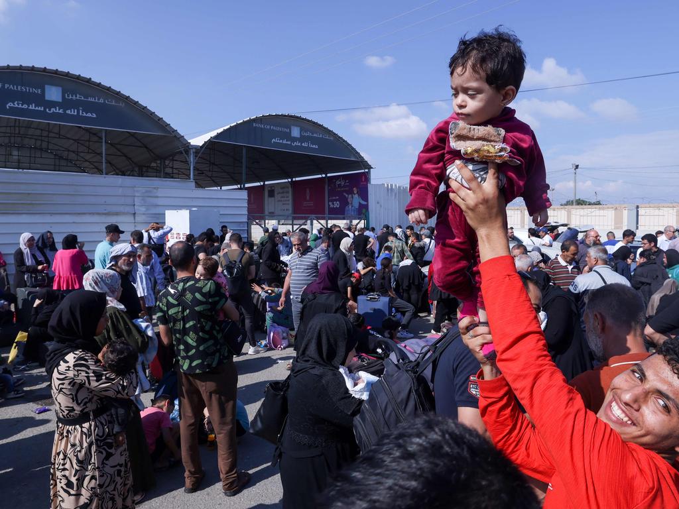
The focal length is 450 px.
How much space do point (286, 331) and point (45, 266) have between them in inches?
196

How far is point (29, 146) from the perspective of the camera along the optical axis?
24.3 m

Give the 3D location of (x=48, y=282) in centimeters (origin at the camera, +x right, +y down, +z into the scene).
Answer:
(-566, 54, 866)

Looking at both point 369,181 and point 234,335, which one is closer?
point 234,335

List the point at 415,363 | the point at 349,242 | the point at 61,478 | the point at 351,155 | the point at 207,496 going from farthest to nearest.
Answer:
the point at 351,155 → the point at 349,242 → the point at 207,496 → the point at 61,478 → the point at 415,363

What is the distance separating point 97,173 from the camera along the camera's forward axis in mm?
28750

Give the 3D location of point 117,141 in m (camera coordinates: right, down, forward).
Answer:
(-10.44, -5.32, 20.97)

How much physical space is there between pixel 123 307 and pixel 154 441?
134 centimetres

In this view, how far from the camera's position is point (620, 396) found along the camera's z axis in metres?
1.31

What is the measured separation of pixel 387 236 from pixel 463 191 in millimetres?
12309

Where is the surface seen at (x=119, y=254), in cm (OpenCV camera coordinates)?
(-312, 0, 631)

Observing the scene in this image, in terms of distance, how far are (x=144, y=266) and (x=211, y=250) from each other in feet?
6.62

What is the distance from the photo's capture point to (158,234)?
11969 millimetres

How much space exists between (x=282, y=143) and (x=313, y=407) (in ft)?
59.4

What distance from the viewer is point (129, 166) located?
24484mm

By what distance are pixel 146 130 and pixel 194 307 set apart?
14.4 meters

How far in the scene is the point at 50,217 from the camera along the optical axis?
13.4 m

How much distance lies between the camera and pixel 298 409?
268 centimetres

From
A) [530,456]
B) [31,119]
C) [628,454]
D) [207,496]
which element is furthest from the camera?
[31,119]

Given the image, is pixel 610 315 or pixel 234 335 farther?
pixel 234 335

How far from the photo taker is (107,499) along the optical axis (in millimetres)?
2895

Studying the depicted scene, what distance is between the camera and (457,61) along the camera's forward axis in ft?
4.88
